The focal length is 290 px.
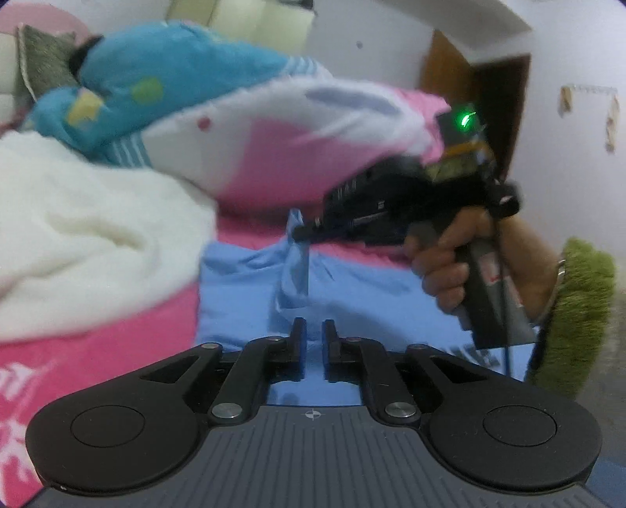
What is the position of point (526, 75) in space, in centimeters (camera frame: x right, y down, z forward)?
(166.8, -141.2, 151.4)

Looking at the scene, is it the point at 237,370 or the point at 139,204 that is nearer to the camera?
the point at 237,370

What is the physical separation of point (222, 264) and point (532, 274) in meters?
0.291

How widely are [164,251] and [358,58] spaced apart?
2.497 meters

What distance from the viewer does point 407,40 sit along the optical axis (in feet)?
6.589

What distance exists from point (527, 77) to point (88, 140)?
2.632 meters

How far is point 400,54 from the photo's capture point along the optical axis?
2.062 m

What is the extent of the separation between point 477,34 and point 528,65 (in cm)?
90.6

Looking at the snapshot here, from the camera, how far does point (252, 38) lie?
1564 mm

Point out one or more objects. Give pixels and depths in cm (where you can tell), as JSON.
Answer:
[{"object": "pink bedspread", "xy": [98, 351], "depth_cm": 15.3}, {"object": "green fuzzy sleeve", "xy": [571, 312]}, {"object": "fluffy white sweater", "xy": [90, 234], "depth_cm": 24.2}, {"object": "light blue garment", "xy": [352, 289], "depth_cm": 36.1}, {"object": "doorway", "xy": [488, 97], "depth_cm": 200.1}, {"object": "pink-and-white pillow", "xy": [294, 148], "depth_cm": 41.6}]

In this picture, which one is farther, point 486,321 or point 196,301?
point 196,301

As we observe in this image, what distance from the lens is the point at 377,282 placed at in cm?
40.1

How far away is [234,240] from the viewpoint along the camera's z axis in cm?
41.7

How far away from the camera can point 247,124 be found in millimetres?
378

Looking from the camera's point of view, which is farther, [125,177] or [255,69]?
[255,69]

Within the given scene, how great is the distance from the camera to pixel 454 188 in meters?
0.179

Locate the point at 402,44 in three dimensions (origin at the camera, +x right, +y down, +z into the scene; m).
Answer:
(0.780, -1.872, 2.022)

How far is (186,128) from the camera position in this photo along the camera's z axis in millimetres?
373
